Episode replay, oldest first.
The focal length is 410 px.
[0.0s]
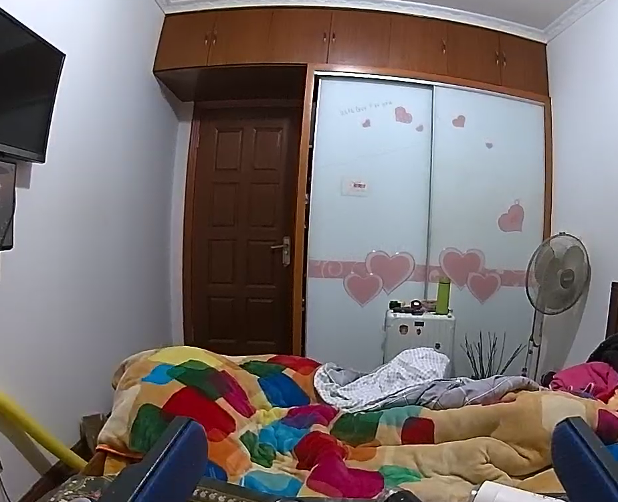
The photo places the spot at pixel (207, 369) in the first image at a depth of 1.06 m.
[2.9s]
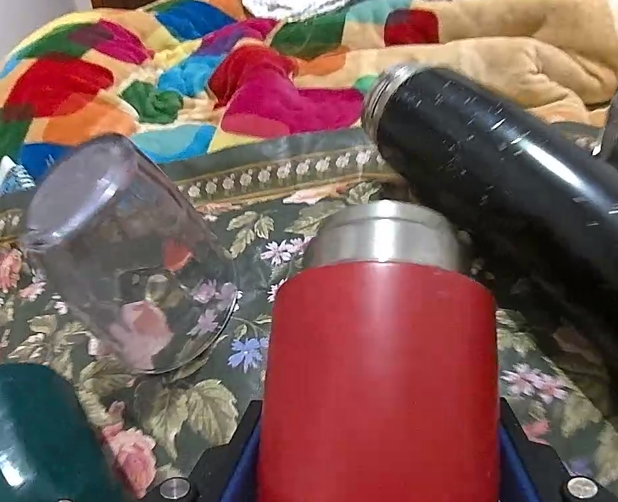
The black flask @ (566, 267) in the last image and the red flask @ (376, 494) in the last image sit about 0.10 m from each other.
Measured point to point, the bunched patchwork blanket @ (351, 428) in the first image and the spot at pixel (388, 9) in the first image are 2.40 m apart.
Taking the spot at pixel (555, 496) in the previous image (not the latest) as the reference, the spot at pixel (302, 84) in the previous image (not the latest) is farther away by 2.07 m.
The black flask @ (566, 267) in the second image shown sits 0.12 m from the camera.
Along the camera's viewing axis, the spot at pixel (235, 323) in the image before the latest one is 3.00 m out.
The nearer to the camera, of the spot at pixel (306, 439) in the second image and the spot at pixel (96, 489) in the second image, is the spot at pixel (306, 439) in the second image.
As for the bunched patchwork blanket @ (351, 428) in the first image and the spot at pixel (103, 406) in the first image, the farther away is the spot at pixel (103, 406) in the first image.
